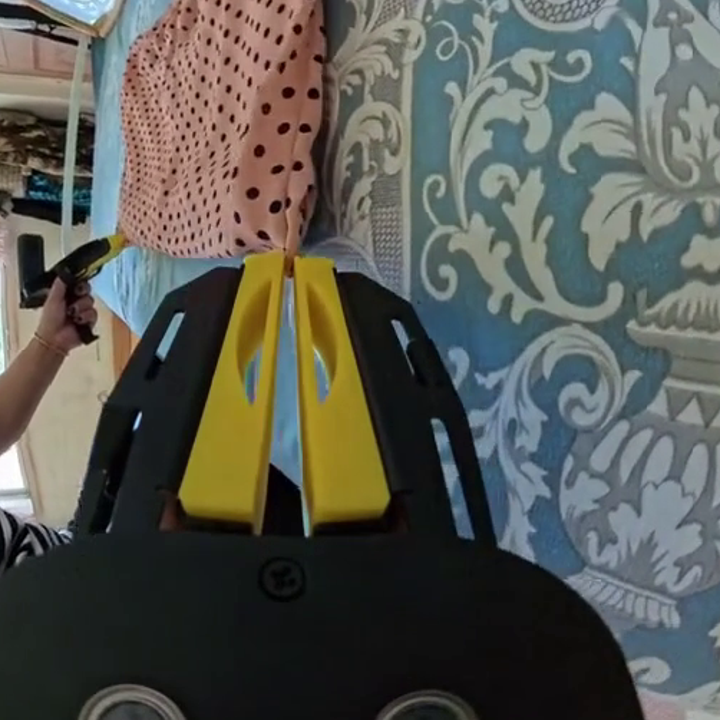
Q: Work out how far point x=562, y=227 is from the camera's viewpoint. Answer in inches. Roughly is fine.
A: It's about 6in away.
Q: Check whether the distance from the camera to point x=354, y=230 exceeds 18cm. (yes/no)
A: yes
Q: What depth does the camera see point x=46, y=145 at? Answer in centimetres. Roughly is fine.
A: It's roughly 198cm from the lens.
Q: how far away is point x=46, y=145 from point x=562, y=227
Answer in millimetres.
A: 3256mm
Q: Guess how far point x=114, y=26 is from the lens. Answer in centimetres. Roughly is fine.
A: Depth: 92cm.
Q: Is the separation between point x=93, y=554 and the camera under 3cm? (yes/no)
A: no
